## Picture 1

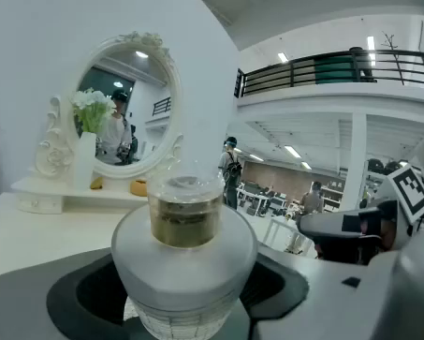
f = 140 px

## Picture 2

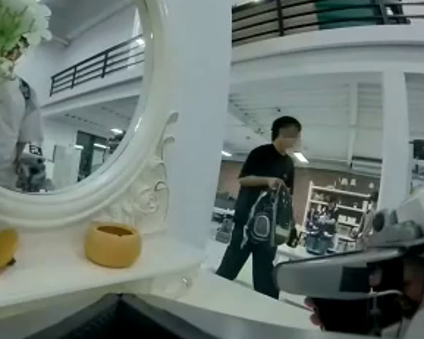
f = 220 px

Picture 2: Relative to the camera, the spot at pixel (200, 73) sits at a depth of 69.3cm.
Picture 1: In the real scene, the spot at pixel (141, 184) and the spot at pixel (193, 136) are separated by 42.0cm, point to point.
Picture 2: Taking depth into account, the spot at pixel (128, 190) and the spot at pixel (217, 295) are 33.0cm apart.
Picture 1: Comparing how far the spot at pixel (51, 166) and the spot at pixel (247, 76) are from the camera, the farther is the spot at pixel (247, 76).
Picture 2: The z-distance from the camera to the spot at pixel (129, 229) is 36.5cm.
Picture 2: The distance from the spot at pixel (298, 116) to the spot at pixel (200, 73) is 403.2cm.
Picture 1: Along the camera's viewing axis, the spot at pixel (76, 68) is 31.2cm out.
